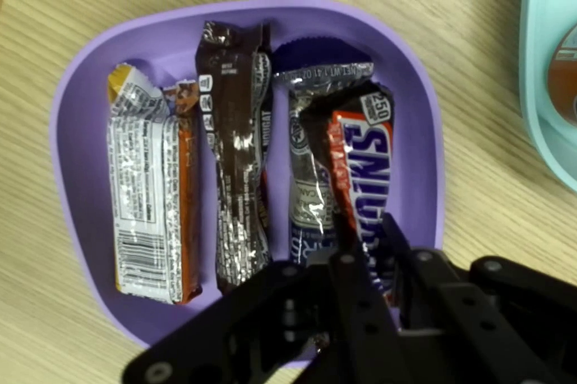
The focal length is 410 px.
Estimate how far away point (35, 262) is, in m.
0.253
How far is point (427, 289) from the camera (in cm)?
10.7
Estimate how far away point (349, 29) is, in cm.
17.7
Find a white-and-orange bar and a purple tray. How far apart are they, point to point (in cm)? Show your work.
White-and-orange bar: pixel (141, 206), depth: about 20.2 cm
Purple tray: pixel (74, 156), depth: about 20.4 cm
Gap in the image plane: about 4.3 cm
Depth gap = 20.4 - 20.2 = 0.2 cm
Straight-line distance = sqrt(gap in the image plane^2 + depth gap^2) = sqrt(4.3^2 + 0.2^2) = 4.3 cm
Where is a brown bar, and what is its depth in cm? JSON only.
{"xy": [238, 139], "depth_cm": 18.3}
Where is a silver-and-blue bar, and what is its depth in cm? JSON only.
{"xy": [313, 196], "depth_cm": 19.4}
